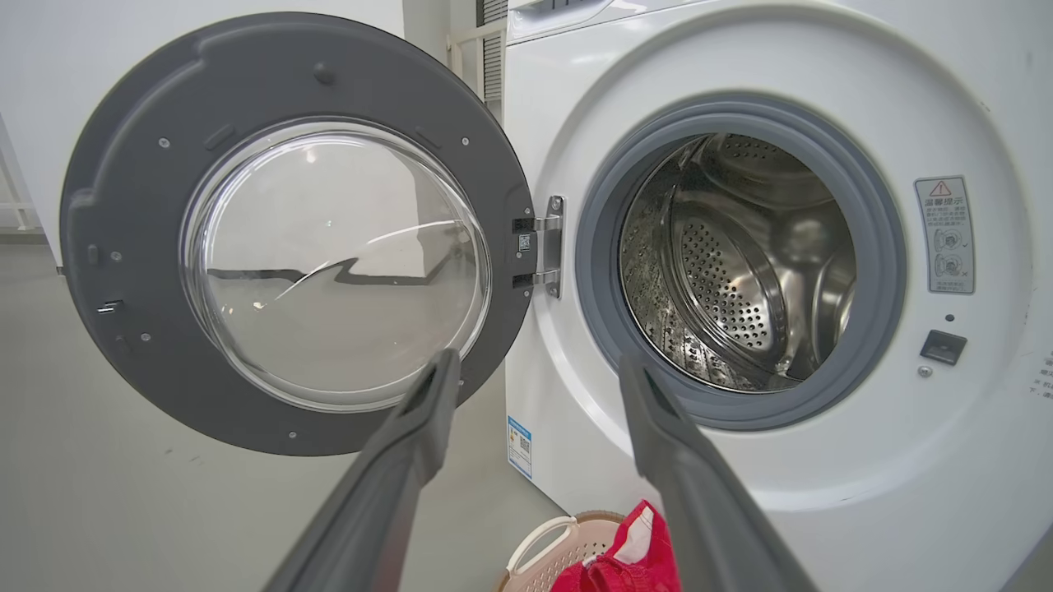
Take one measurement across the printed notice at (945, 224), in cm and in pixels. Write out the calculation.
True span ~ 8.9 cm
Edges: (939, 178), (955, 293)
Span in the image = sqrt((955 - 939)**2 + (293 - 178)**2) = 116 px
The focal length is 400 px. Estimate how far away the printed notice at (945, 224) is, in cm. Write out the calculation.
Distance from the camera = focal length * true span / span in the image = 400 * 8.9 / 116 = 30.7 cm
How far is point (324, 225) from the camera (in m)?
0.425
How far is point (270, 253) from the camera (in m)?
0.408
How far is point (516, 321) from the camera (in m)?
0.612
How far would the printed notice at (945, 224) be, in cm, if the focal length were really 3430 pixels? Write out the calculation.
Distance from the camera = focal length * true span / span in the image = 3430 * 8.9 / 116 = 263.2 cm
